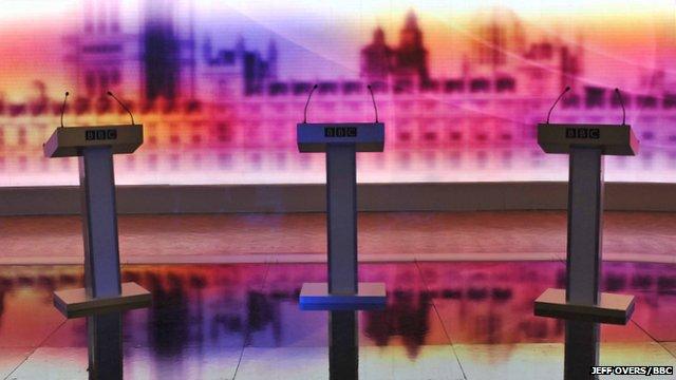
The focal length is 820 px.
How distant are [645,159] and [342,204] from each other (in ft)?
17.3

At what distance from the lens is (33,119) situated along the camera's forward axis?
8742mm

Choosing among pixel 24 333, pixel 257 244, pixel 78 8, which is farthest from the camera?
pixel 78 8

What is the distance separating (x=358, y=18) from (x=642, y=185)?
346 cm

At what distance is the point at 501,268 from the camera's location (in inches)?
227

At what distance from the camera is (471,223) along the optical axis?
26.2 feet

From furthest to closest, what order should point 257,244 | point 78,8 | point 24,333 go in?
point 78,8 > point 257,244 > point 24,333

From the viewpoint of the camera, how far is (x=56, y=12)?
337 inches

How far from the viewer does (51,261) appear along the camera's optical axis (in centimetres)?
618

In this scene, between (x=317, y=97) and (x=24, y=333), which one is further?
(x=317, y=97)

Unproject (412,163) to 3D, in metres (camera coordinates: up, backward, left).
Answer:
(0.29, -8.78, -0.80)

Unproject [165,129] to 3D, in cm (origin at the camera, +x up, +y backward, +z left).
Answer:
(65, -873, 184)

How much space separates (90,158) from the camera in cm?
455

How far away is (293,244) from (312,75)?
2.40 m

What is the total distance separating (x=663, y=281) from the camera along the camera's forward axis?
17.7 ft

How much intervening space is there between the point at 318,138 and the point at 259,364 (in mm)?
1333

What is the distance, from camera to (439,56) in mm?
8695

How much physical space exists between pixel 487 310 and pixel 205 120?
193 inches

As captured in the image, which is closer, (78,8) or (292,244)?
(292,244)

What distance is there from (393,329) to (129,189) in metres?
5.14

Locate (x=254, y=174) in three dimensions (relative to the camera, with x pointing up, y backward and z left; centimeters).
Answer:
(16, -877, 90)

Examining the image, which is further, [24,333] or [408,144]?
[408,144]

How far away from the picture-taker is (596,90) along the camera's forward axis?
8.66 m
